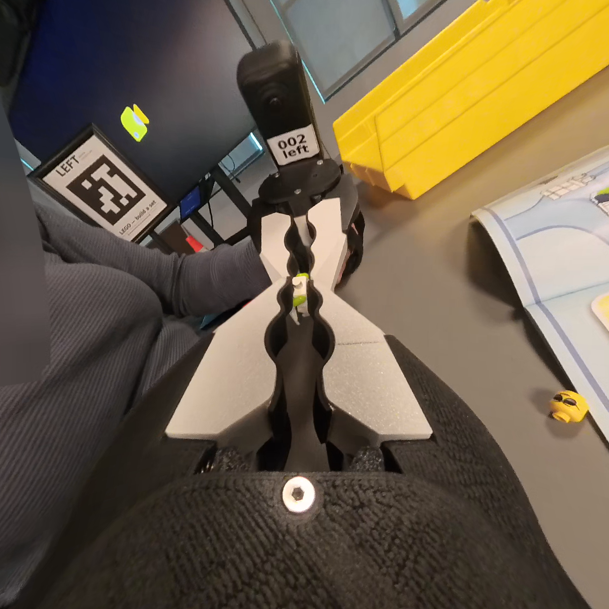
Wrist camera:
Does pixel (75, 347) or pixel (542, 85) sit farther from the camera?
Pixel (542, 85) is the farther one.
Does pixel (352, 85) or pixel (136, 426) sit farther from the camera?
Pixel (352, 85) is the farther one.
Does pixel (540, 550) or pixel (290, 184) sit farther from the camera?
Pixel (290, 184) is the farther one.
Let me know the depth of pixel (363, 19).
85.0 inches.
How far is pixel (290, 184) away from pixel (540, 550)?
About 9.4 inches, straight-line.
